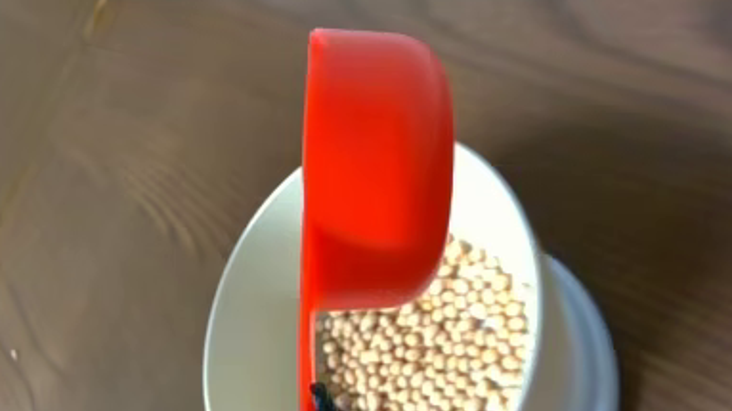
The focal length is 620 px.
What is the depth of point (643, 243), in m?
0.275
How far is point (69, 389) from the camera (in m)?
0.598
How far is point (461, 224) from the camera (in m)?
0.284
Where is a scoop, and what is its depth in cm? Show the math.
Pixel: (377, 102)
Edge pixels: (303, 244), (442, 251)
Size in pixels = √((442 − 303)² + (251 − 244)²) = 139 px
Actual size ≈ 2.6 cm
Distance = focal length × actual size / size in pixels = 620 × 2.6 / 139 = 11.6 cm
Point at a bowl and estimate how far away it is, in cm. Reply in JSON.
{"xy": [255, 314], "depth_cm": 31.5}
